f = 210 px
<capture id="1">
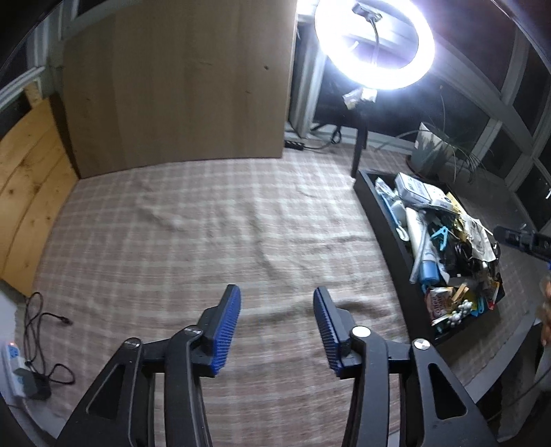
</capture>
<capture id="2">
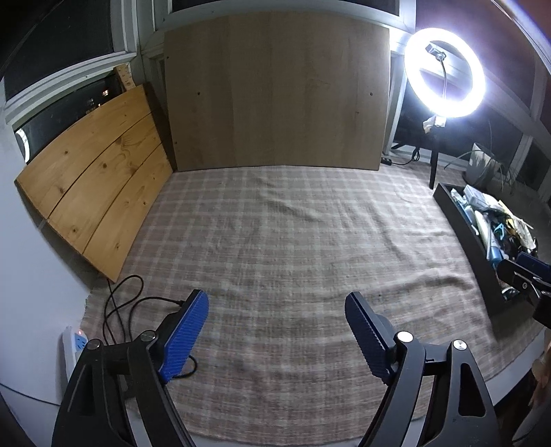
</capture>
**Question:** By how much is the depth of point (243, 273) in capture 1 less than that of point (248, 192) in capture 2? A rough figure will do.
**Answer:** 18 cm

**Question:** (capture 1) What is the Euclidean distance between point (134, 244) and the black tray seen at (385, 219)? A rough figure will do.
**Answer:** 46 cm

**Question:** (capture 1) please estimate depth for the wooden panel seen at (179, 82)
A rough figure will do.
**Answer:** 33 cm

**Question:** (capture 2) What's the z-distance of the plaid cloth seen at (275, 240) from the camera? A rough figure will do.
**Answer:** 39 cm

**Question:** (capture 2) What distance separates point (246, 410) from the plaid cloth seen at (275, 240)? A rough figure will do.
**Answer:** 29 cm

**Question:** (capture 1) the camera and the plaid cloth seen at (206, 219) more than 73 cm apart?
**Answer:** Nope

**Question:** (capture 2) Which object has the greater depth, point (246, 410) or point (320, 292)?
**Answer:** Point (320, 292)

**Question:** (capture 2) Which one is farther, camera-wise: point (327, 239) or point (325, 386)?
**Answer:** Point (327, 239)

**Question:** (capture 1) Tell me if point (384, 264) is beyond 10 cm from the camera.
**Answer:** Yep

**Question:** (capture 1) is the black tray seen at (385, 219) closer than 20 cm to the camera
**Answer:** Nope

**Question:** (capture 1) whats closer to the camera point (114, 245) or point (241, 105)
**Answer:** Point (114, 245)

